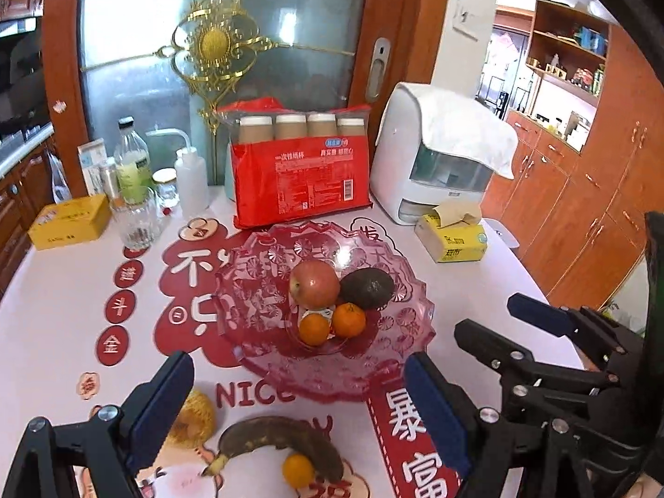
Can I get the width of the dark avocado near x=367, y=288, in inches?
~2.9 in

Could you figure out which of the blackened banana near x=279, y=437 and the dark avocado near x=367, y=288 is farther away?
The dark avocado

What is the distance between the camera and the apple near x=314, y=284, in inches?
~14.4 in

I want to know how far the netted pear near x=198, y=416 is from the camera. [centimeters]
~23.8 cm

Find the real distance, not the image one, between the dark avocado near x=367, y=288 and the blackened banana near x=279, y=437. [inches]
~8.3 in

